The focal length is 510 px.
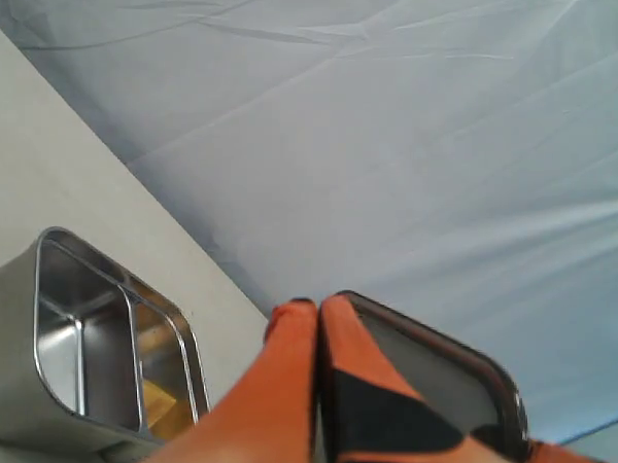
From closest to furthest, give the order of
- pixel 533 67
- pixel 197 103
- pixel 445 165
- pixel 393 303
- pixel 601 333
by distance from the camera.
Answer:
pixel 197 103, pixel 533 67, pixel 445 165, pixel 393 303, pixel 601 333

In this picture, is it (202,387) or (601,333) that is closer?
(202,387)

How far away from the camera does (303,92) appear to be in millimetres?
780

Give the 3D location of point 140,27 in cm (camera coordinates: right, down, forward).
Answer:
(-22.3, -27.1, 66.3)

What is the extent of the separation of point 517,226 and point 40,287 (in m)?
0.944

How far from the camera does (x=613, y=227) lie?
3.878 feet

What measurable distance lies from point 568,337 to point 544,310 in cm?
19.8

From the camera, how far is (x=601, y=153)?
3.290ft

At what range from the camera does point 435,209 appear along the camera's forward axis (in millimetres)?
994

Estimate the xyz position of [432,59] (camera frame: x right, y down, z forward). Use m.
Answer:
(0.195, -0.274, 0.792)

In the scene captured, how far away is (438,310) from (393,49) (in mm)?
685

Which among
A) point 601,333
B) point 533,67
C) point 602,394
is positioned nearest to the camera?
point 533,67

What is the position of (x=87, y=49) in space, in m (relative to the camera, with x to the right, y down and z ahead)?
(-0.294, -0.241, 0.666)

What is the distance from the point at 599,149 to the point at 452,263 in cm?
36.8

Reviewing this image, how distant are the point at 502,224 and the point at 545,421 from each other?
1.088m

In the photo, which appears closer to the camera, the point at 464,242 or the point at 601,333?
the point at 464,242

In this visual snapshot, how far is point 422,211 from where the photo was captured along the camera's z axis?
0.991 meters

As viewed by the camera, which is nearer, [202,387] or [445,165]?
[202,387]

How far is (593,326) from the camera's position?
1.455 m

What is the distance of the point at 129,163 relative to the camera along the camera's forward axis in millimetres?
789

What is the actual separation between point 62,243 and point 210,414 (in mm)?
374

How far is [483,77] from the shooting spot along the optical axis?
0.834m

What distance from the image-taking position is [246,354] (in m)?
0.865
